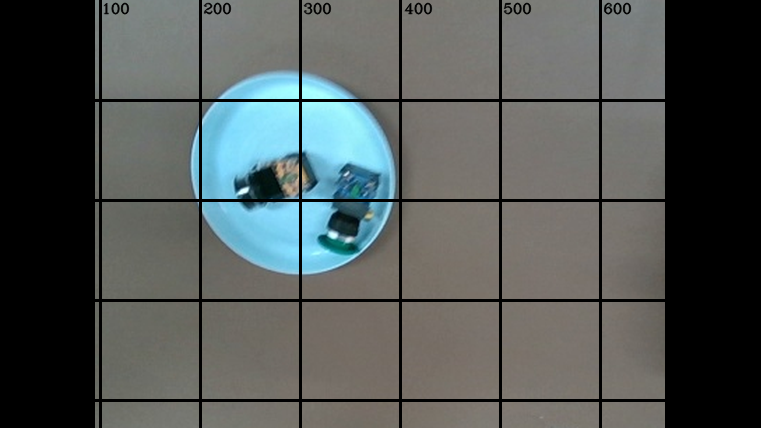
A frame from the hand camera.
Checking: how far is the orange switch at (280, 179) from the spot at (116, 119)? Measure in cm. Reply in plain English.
~16.7 cm
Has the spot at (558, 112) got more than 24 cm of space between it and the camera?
yes
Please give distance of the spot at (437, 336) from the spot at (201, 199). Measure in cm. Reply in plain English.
Just about 26.4 cm.
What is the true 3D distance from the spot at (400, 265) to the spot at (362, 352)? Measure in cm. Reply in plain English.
Around 10.6 cm, point to point.
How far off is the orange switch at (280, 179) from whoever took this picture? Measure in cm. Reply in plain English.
49.0 cm from the camera.
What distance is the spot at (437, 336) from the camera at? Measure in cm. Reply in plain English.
Approximately 54.6 cm.
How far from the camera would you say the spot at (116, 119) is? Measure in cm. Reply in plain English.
Maybe 52.2 cm.
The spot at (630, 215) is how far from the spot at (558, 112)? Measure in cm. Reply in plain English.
Just about 12.1 cm.
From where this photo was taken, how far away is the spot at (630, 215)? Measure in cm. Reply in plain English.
Around 48.7 cm.
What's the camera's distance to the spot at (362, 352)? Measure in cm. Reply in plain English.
Its depth is about 56.2 cm.
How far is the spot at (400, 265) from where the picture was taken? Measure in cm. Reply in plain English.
Somewhere near 53.0 cm.
